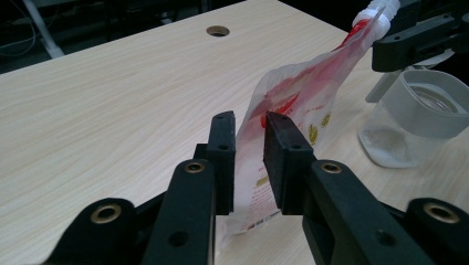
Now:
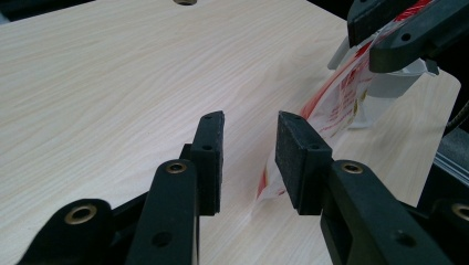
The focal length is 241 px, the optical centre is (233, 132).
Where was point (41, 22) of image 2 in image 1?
[87, 55]
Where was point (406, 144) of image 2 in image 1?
[462, 188]
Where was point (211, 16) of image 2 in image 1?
[243, 46]
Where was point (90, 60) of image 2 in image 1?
[127, 91]
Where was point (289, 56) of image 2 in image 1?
hidden
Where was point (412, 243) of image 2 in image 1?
on the gripper
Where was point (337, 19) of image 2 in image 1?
hidden
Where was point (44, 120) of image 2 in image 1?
[82, 152]
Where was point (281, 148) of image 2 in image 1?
on the gripper
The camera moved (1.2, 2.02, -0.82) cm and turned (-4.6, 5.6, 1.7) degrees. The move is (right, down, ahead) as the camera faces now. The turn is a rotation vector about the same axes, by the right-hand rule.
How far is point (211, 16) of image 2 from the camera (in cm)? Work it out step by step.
Same point in image 1: (243, 46)
Lens distortion: small
Without the rotation = (243, 46) rotated by (4.6, -5.6, -1.7) degrees = (216, 23)
Parallax in y = 23 - 16 = 7 px, too small to triangulate
Depth by eye ~ 46.7 cm
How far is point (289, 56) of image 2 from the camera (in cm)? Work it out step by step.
Same point in image 1: hidden, so can't triangulate
Depth by eye ~ 42.3 cm
